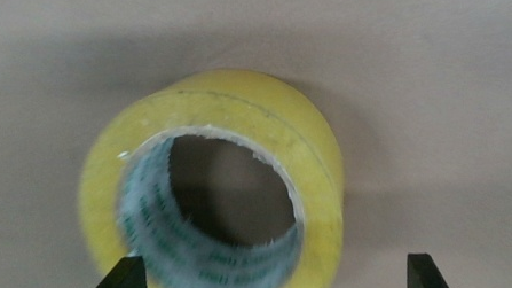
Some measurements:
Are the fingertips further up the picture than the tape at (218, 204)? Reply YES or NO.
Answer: NO
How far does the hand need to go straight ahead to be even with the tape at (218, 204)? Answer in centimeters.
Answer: 6.9 centimeters
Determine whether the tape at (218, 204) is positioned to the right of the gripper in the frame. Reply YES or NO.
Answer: NO
